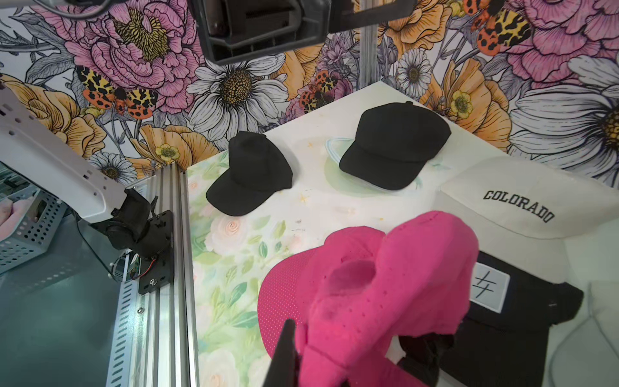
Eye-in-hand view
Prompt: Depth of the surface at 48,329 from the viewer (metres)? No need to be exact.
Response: The camera is 0.44 metres from the surface at 48,329.

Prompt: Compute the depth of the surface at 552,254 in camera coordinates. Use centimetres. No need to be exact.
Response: Maybe 33 centimetres.

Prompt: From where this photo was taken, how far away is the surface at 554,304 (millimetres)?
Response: I'd say 275 millimetres.

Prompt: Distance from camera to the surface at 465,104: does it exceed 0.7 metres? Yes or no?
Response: no

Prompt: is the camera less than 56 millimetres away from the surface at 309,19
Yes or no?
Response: no

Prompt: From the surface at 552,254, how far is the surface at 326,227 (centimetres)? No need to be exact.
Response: Straight line: 35 centimetres.

